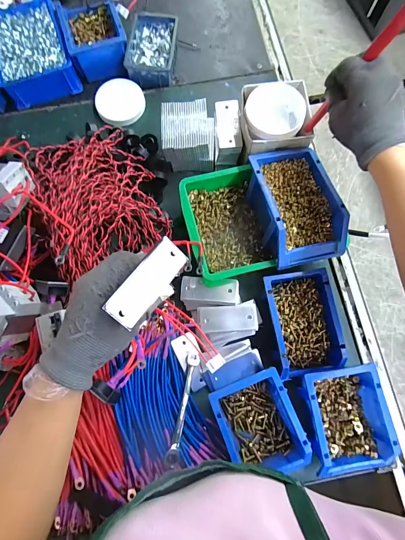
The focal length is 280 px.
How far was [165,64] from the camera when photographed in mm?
587

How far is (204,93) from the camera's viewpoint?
592 millimetres

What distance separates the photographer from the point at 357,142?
0.335m

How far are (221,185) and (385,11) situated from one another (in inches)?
22.04

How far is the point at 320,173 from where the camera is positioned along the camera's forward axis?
455 mm

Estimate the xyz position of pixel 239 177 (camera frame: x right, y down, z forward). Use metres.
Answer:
(0.066, -0.164, 0.508)

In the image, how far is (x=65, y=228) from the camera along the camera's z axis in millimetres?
410

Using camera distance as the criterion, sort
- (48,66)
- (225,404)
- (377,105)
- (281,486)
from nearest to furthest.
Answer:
1. (281,486)
2. (377,105)
3. (225,404)
4. (48,66)

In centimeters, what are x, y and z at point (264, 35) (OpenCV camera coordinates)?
(14.4, -54.2, 65.8)

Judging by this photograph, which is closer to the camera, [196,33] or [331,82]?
[331,82]

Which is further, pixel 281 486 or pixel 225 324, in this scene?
pixel 225 324

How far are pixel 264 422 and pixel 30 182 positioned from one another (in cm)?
53.0

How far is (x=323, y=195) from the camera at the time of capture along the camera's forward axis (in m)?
0.448

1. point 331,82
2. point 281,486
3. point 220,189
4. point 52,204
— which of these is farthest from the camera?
point 220,189

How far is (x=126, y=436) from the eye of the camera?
0.431 meters

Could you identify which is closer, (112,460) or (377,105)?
(377,105)

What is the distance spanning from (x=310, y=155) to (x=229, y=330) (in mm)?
315

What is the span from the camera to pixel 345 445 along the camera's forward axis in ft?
1.408

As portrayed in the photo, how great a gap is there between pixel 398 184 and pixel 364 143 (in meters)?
0.066

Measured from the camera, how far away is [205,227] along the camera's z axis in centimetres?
50.4

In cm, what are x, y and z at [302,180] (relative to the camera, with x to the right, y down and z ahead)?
(16.3, -14.6, 46.4)

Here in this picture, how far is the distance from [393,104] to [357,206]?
276 mm

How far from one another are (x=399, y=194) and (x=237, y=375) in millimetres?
344
